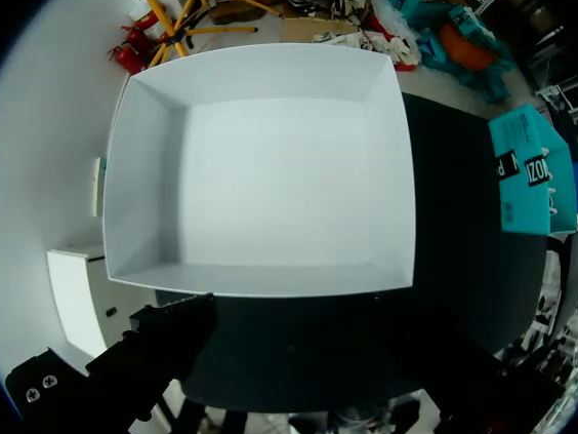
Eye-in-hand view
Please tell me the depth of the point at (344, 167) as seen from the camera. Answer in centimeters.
~34.2 centimeters
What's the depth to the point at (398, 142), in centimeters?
~22.5 centimeters
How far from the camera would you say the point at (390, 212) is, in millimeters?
~257 millimeters
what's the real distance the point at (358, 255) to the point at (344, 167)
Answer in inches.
~5.8 inches
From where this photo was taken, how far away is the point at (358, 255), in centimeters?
~34.1 centimeters
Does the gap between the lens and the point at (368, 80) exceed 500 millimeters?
no
